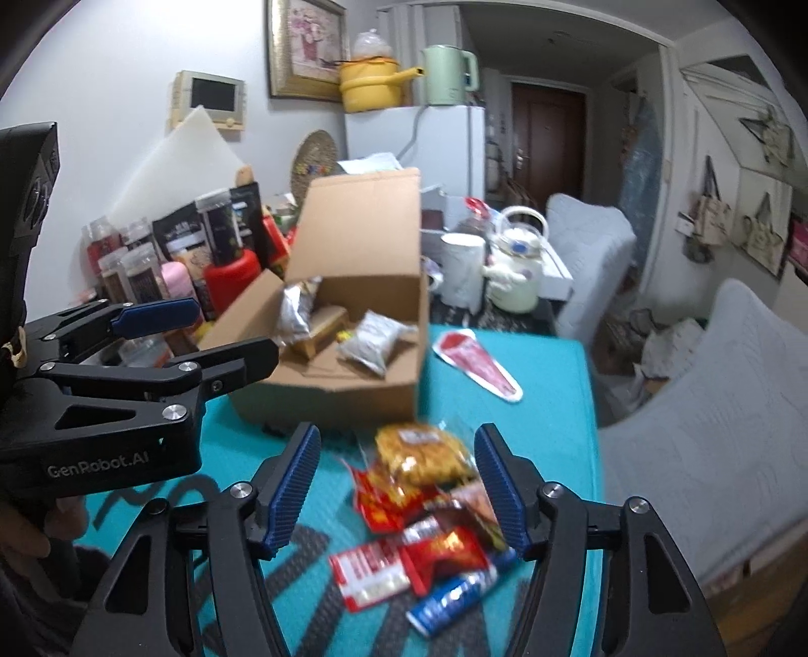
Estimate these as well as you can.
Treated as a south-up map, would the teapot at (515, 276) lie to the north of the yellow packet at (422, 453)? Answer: no
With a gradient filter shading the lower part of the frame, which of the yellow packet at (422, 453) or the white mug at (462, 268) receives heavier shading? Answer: the yellow packet
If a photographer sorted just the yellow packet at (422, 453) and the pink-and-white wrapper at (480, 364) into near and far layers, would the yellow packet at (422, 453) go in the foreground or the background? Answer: the foreground
